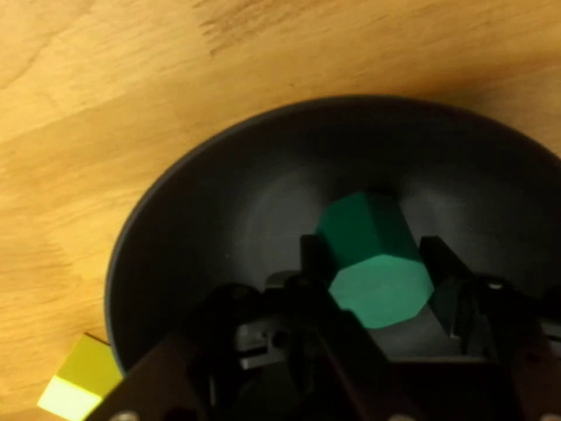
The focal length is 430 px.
how far between the spot at pixel (3, 326) and the green many-sided block at (380, 292)
(in cm) Digits only.
Answer:
22.4
how far between the spot at pixel (288, 213) and the spot at pixel (134, 187)
(in cm) Digits only.
Answer:
7.4
how far between the spot at pixel (359, 287) and the spot at pixel (349, 239)
(in cm) Digits only.
Answer:
1.7
how far between the spot at pixel (395, 27) and the spot at pixel (224, 29)
(in cm) Digits only.
Answer:
6.6
What's the depth of the green many-sided block at (380, 292) in this frame (cm)? Digits only.
Answer:
14.6
what is the distance from camera to the spot at pixel (134, 187) minus the distance to the spot at pixel (224, 29)
(in cm) Digits only.
Answer:
3.6
Need the closer of the spot at pixel (359, 287) and the spot at pixel (288, 213) to the camera.
Answer:
spot at pixel (359, 287)
Would you say the spot at pixel (3, 326) or the spot at pixel (349, 239) is farther from the camera?
Answer:
spot at pixel (3, 326)
